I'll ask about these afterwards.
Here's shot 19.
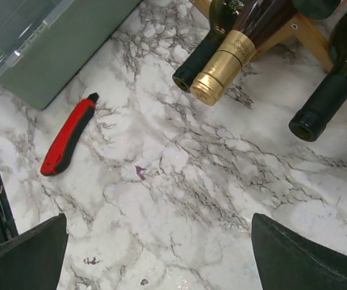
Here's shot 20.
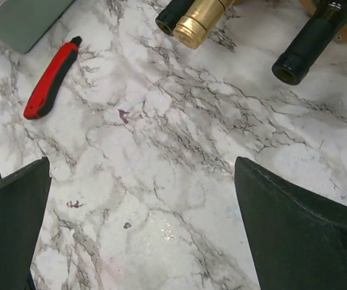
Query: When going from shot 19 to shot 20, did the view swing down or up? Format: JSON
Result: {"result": "down"}
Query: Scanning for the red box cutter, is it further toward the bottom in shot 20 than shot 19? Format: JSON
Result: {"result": "no"}
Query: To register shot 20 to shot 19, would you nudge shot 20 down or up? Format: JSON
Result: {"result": "down"}
